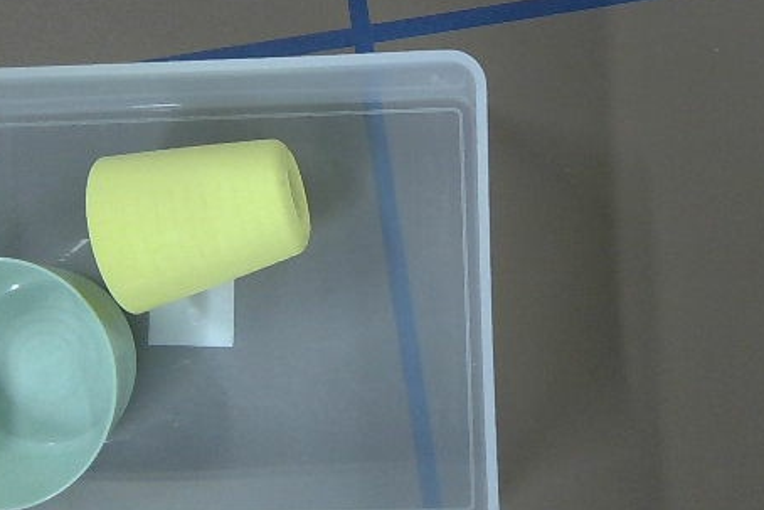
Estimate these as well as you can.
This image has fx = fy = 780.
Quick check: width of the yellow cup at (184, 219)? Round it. 6 cm
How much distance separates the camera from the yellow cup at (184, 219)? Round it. 34 cm
